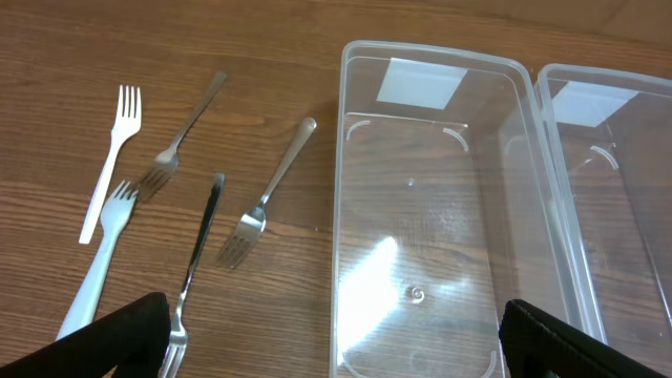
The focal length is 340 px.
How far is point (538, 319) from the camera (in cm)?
8.0
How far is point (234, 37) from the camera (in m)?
0.438
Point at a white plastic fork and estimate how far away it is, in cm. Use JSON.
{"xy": [129, 106], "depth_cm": 37.5}
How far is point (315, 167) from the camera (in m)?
0.374
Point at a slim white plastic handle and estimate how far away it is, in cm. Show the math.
Location: (116, 145)
Edges: (84, 243), (117, 138)
Size in the image = √((117 − 84)² + (243 − 138)²) = 110 px
Physical size ≈ 11.2 cm
Distance = focal length × physical size ÷ size in the image = 340 × 11.2 ÷ 110 = 34.6 cm
